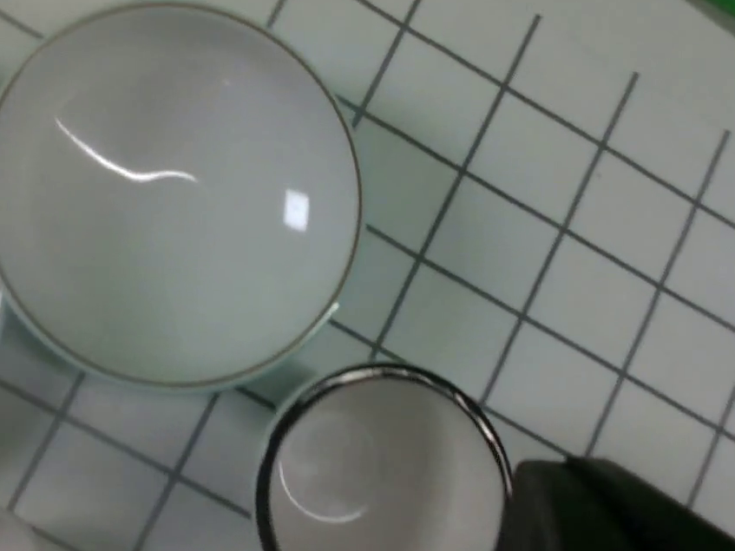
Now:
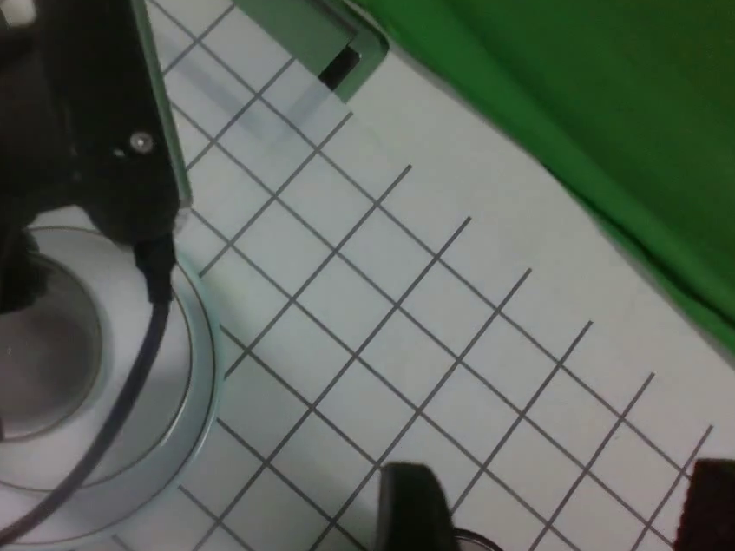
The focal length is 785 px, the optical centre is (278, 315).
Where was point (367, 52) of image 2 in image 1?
out of view
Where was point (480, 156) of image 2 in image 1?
out of view
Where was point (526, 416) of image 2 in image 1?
[471, 175]
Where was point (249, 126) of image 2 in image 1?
out of view
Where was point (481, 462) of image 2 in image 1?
[417, 254]
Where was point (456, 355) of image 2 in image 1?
[359, 109]
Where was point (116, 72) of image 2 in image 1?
moved
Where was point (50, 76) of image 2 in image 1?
moved
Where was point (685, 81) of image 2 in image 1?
out of view
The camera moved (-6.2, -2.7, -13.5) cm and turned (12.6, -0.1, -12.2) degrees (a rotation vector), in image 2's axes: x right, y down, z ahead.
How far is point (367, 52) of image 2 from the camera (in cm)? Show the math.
In image 1: out of view, so can't triangulate
Depth by eye ≈ 48.5 cm
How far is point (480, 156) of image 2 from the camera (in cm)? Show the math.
In image 1: out of view, so can't triangulate
Depth by eye ≈ 48.5 cm
